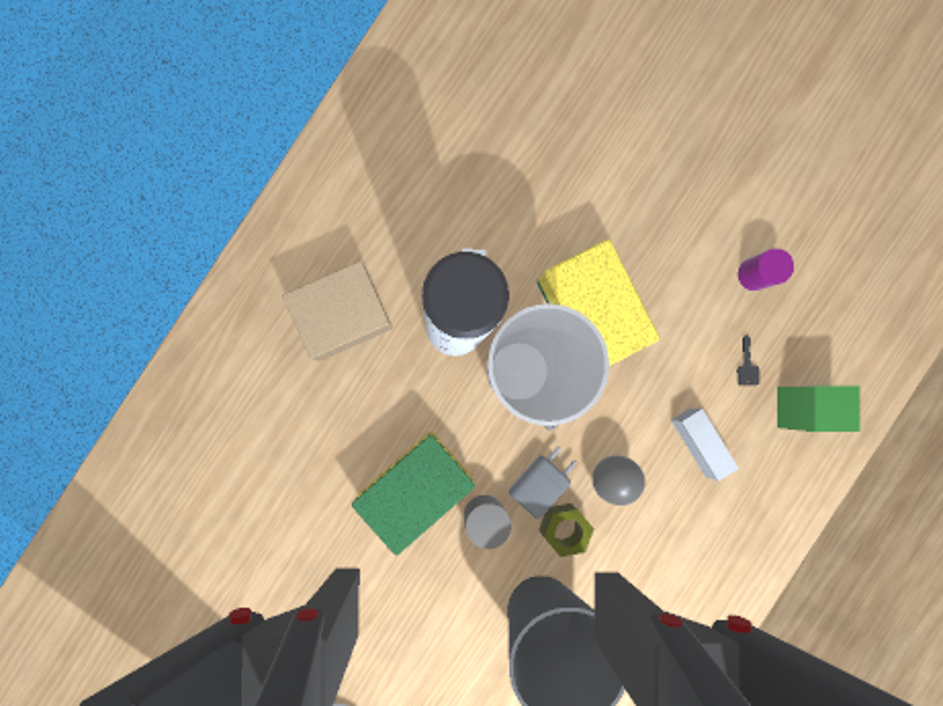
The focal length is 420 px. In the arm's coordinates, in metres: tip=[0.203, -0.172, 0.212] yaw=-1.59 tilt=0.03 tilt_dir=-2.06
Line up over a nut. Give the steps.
Nut: at (575, 539)
Going straight down, the gripper lands at: (449, 466)
Gap right in the picture ≈ 0.115 m
Gap up in the picture ≈ -0.069 m
Picture right, in the arm's axes = (cos(yaw), sin(yaw)) = (cos(-1.59), sin(-1.59)) = (-0.019, -1.000)
Picture up, in the arm's axes = (-sin(yaw), cos(yaw)) = (1.000, -0.019)
Move = gap right * picture right + gap up * picture up = 0.115 * (-0.019, -1.000) + (-0.069) * (1.000, -0.019) = (-0.071, -0.114) m
New position = tip + move = (0.203, -0.172) + (-0.071, -0.114) = (0.132, -0.286) m
Distance to move = sqrt((-0.071)^2 + (-0.114)^2) = 0.134 m
Lined up before the move (within 0.02 m)? 0.134 >= 0.02, so no
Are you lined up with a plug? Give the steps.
Plug: at (541, 486)
Going straight down, the gripper lands at: (449, 466)
Gap right in the picture ≈ 0.081 m
Gap up in the picture ≈ -0.019 m
Picture right, in the arm's axes = (cos(yaw), sin(yaw)) = (cos(-1.59), sin(-1.59)) = (-0.019, -1.000)
Picture up, in the arm's axes = (-sin(yaw), cos(yaw)) = (1.000, -0.019)
Move = gap right * picture right + gap up * picture up = 0.081 * (-0.019, -1.000) + (-0.019) * (1.000, -0.019) = (-0.021, -0.081) m
New position = tip + move = (0.203, -0.172) + (-0.021, -0.081) = (0.182, -0.253) m
Distance to move = sqrt((-0.021)^2 + (-0.081)^2) = 0.084 m
Lined up (within 0.02 m)? 0.084 >= 0.02, so no
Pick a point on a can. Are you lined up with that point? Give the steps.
Can: at (463, 301)
Going straight down, the gripper lands at: (449, 466)
Gap right in the picture ≈ 0.004 m
Gap up in the picture ≈ 0.117 m
Picture right, in the arm's axes = (cos(yaw), sin(yaw)) = (cos(-1.59), sin(-1.59)) = (-0.019, -1.000)
Picture up, in the arm's axes = (-sin(yaw), cos(yaw)) = (1.000, -0.019)
Move = gap right * picture right + gap up * picture up = 0.004 * (-0.019, -1.000) + 0.117 * (1.000, -0.019) = (0.117, -0.006) m
New position = tip + move = (0.203, -0.172) + (0.117, -0.006) = (0.320, -0.178) m
Distance to move = sqrt(0.117^2 + (-0.006)^2) = 0.117 m
Lined up (within 0.02 m)? 0.117 >= 0.02, so no
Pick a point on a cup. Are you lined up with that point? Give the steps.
Cup: at (549, 365)
Going straight down, the gripper lands at: (449, 466)
Gap right in the picture ≈ 0.090 m
Gap up in the picture ≈ 0.087 m
Picture right, in the arm's axes = (cos(yaw), sin(yaw)) = (cos(-1.59), sin(-1.59)) = (-0.019, -1.000)
Picture up, in the arm's axes = (-sin(yaw), cos(yaw)) = (1.000, -0.019)
Move = gap right * picture right + gap up * picture up = 0.090 * (-0.019, -1.000) + 0.087 * (1.000, -0.019) = (0.085, -0.092) m
New position = tip + move = (0.203, -0.172) + (0.085, -0.092) = (0.288, -0.264) m
Distance to move = sqrt(0.085^2 + (-0.092)^2) = 0.125 m
Lined up (within 0.02 m)? 0.125 >= 0.02, so no
